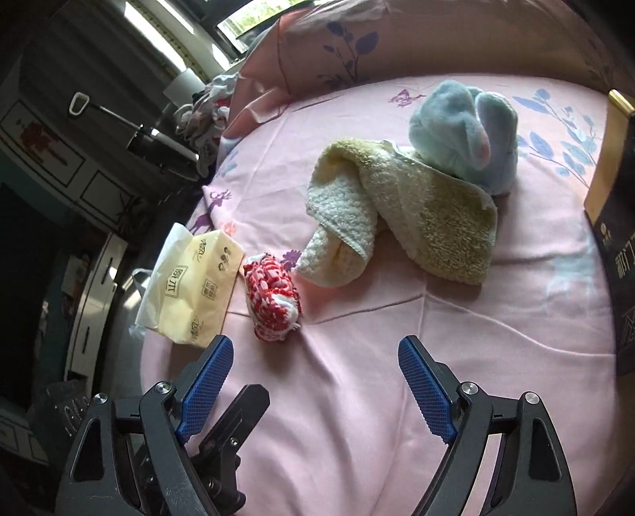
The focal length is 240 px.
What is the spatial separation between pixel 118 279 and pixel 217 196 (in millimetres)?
1892

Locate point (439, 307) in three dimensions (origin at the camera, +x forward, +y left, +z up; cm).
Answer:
(15.3, -8.5, -2.5)

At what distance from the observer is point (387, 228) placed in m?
0.191

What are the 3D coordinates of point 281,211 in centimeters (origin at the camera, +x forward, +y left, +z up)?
(28.0, 4.0, 7.1)

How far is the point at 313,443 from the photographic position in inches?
5.73

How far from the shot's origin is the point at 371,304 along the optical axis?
0.180 meters

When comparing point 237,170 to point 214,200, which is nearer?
point 214,200

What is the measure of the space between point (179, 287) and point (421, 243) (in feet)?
0.718

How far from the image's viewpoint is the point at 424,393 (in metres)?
0.081

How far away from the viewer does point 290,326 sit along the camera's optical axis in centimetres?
17.8

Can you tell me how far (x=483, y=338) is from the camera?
128mm

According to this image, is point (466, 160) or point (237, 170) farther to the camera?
point (237, 170)

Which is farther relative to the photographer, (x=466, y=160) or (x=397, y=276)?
(x=397, y=276)

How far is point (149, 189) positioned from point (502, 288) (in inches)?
92.95

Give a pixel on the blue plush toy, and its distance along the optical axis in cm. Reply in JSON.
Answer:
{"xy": [464, 130], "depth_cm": 10.7}

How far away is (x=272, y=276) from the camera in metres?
0.185

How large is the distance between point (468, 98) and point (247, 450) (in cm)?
30.7

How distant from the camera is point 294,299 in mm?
183
